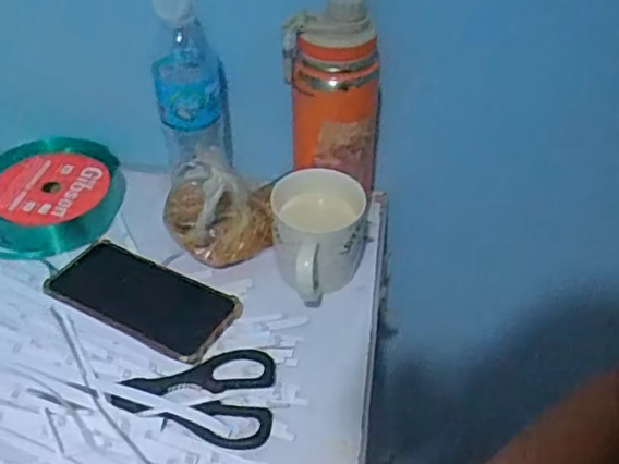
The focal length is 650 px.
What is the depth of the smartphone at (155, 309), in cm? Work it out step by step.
Edge pixels: (64, 266), (221, 335)
True size across the view ≈ 15.3 cm
Size in the image = √((221 − 64)² + (335 − 266)²) = 171 px
Depth = focal length × true size ÷ size in the image = 650 × 15.3 ÷ 171 = 58.2 cm
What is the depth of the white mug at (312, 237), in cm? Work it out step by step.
Edge pixels: (318, 168), (318, 306)
True size across the view ≈ 12.3 cm
Size in the image = 306 − 168 = 138 px
Depth = focal length × true size ÷ size in the image = 650 × 12.3 ÷ 138 = 57.9 cm
